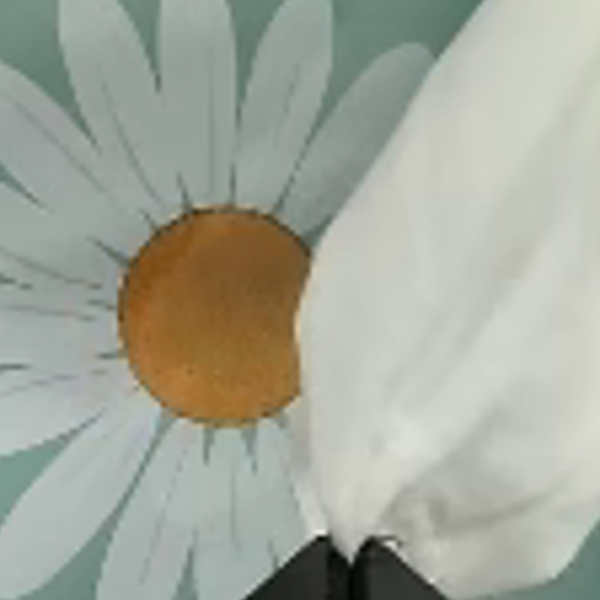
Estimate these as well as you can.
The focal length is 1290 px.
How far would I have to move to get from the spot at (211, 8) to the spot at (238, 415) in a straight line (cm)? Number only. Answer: 7.1
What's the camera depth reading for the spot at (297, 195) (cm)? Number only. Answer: 23.2
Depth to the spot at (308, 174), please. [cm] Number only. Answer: 23.3
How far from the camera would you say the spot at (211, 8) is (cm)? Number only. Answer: 22.7
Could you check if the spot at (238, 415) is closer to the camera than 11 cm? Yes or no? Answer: no
